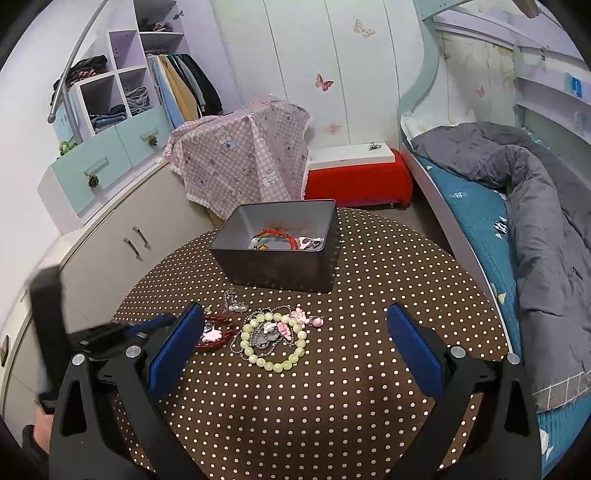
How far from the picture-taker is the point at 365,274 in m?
0.265

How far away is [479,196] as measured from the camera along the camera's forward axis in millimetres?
727

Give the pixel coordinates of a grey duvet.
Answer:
(536, 207)

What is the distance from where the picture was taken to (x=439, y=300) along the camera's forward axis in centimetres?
21.0

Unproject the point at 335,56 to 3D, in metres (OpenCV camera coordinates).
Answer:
(0.274, -1.219, 1.126)

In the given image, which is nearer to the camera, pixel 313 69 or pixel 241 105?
pixel 313 69

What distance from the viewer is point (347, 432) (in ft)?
0.448

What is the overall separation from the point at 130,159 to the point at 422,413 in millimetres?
1220

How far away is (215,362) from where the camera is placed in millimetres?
214

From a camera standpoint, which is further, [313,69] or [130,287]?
[313,69]

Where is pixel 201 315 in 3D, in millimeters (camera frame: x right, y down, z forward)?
(-47, 38, 104)

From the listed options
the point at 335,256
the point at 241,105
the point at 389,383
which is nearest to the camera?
the point at 389,383

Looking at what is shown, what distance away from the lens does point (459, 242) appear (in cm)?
69.5

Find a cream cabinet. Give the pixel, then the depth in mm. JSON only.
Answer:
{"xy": [122, 251], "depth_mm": 695}

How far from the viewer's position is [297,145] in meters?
1.293

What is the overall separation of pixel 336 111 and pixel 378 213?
77.7 centimetres

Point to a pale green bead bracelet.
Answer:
(275,342)

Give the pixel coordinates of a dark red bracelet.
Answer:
(218, 332)

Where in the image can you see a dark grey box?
(281, 247)

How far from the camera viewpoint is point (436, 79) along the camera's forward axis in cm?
104.7

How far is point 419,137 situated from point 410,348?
4.645 ft

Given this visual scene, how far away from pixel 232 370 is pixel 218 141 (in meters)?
0.979

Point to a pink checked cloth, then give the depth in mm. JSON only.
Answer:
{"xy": [244, 159], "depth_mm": 958}
